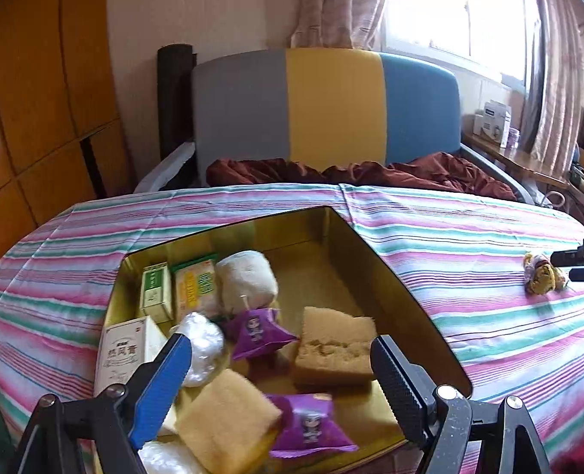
Input: distance from camera to the yellow packet seen at (x=196, y=290) (cm)?
Output: around 26.6 centimetres
Input: distance from camera to the tin seen at (x=368, y=264) (cm)?
Output: around 27.2 centimetres
Input: distance from camera to the small green box seen at (x=157, y=292) (cm)?
Output: around 25.1 centimetres
Input: distance from camera to the white roll seen at (x=245, y=281) (cm)?
Output: around 24.7 centimetres
Input: distance from camera to the purple sachet seen at (x=312, y=425) (cm)?
Output: around 13.2 centimetres
Input: distance from camera to the brown sponge seen at (x=336, y=345) (cm)?
Output: around 19.0 centimetres
Input: Camera distance of the yellow sponge seen at (x=228, y=425) (cm)?
Output: around 13.3 centimetres
